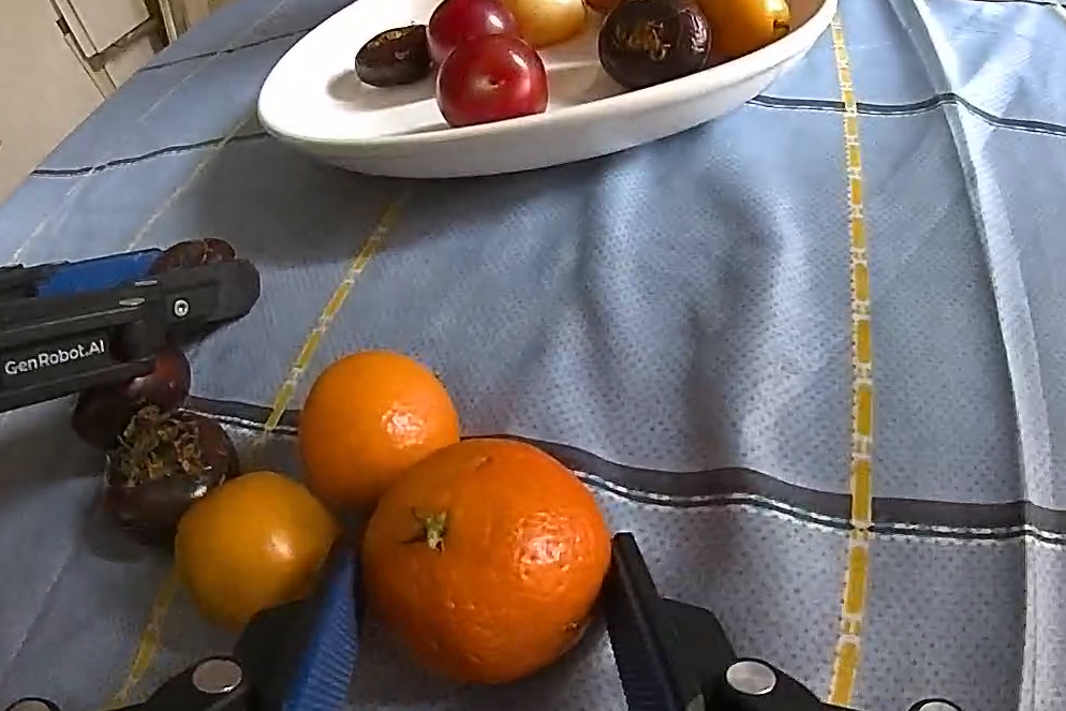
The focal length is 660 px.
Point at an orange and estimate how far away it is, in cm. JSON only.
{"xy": [485, 547], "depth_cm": 10.0}
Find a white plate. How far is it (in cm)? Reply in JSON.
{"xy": [312, 102], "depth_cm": 28.4}
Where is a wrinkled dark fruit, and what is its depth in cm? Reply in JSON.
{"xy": [169, 460], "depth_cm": 15.5}
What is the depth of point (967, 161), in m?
0.168
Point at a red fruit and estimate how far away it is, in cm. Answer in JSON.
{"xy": [491, 77], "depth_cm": 19.9}
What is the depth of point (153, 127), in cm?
41.0
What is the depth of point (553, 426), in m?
0.154
